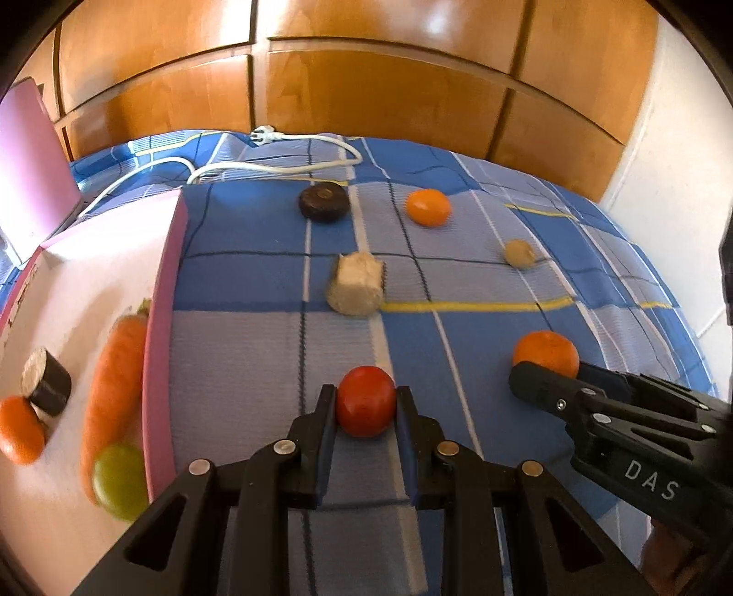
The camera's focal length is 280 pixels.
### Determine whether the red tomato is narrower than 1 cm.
No

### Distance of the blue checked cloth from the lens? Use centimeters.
Around 18.3 cm

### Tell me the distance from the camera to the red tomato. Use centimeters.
Around 10.5 cm

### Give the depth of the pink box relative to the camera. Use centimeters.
Around 11.4 cm

